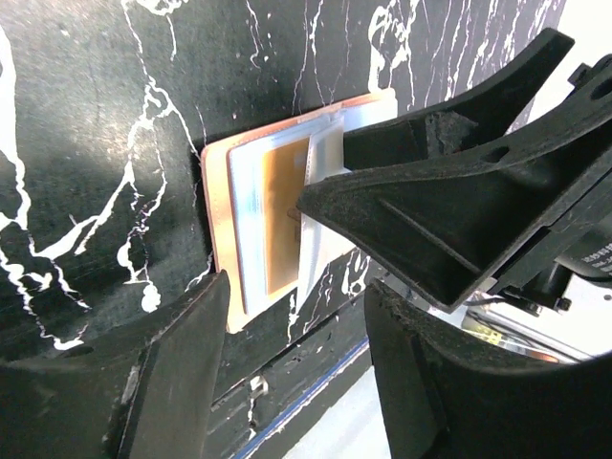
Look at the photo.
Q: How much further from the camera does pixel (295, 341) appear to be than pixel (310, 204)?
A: 106 millimetres
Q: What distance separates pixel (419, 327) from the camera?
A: 89 millimetres
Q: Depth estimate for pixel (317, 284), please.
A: 270 millimetres
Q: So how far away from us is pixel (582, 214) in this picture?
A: 125 millimetres
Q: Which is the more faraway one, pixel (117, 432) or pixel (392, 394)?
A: Pixel (392, 394)
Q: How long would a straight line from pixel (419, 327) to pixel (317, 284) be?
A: 182 millimetres
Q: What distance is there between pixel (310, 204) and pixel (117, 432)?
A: 119 millimetres
